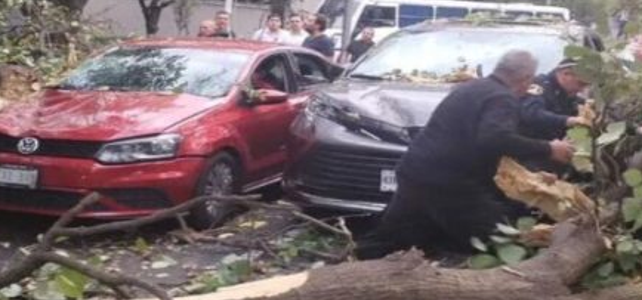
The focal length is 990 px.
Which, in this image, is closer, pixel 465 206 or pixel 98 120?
pixel 465 206

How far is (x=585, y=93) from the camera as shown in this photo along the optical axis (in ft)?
20.3

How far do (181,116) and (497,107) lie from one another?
2.80m

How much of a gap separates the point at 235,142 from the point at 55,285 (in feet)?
13.1

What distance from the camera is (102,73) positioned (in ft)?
26.5

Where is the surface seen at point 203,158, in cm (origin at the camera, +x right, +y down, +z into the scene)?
(-80, 6, 688)

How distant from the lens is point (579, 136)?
4.47 metres

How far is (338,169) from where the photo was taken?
6451 mm

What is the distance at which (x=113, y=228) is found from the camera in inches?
126

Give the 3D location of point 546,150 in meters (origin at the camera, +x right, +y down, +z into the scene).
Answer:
(1.10, 0.00, 4.77)

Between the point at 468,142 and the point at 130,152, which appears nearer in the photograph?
the point at 468,142

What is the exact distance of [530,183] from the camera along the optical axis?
4.44 m

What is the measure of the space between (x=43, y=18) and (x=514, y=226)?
9.53 m

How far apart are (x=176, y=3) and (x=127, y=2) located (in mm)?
5673

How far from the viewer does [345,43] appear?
18631 mm

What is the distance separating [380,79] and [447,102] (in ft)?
7.90

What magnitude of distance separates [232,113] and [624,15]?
308cm

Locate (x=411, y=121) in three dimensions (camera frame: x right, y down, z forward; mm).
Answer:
(589, -182, 6392)

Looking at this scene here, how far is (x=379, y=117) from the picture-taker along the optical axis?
21.2 ft

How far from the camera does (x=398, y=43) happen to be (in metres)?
8.07

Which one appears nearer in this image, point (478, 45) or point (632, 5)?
point (632, 5)
